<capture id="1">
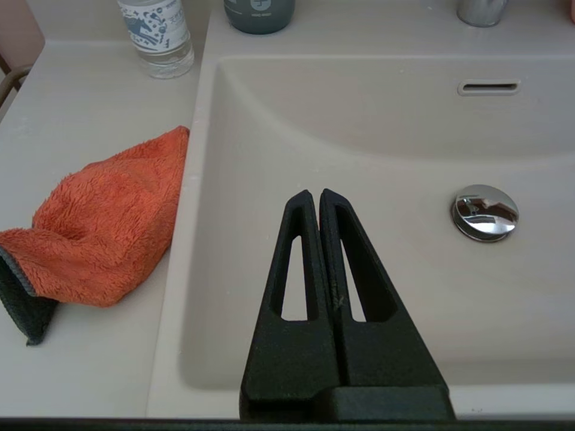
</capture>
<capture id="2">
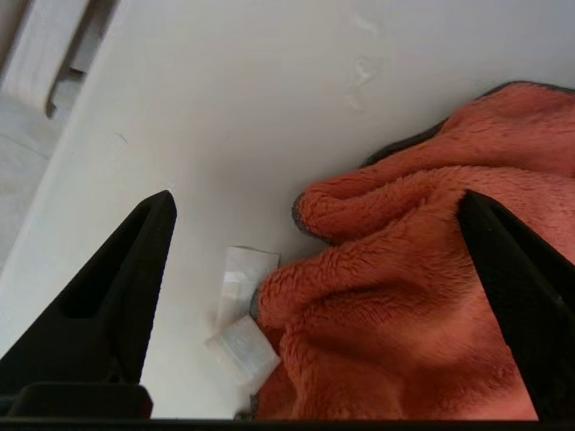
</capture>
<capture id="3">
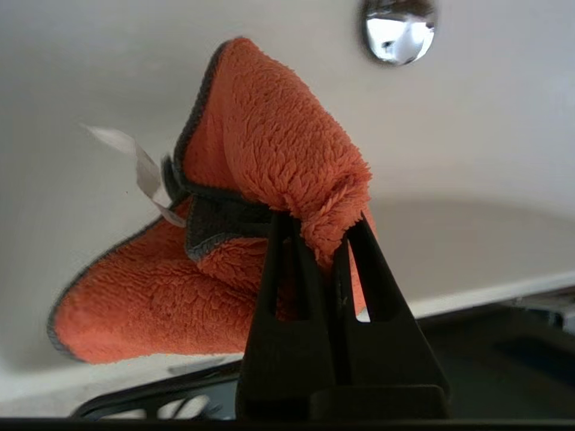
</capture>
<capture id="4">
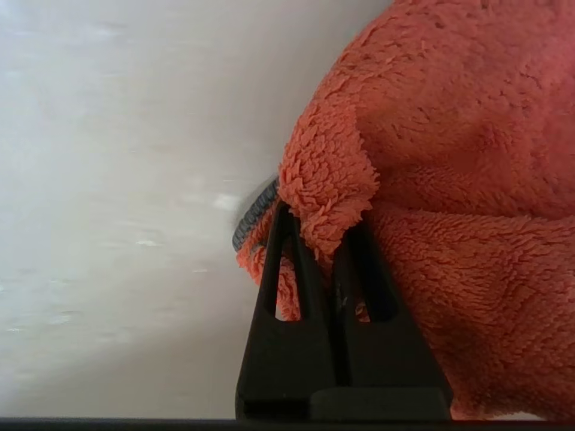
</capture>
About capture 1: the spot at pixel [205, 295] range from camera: 11.3 in.
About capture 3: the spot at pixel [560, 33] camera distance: 15.6 in.
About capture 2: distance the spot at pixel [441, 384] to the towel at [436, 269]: 1.5 in.
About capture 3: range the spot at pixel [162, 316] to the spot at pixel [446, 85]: 13.6 in.
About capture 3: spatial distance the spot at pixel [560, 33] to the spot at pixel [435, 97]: 6.2 in.
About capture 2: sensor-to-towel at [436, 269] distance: 4.5 in.
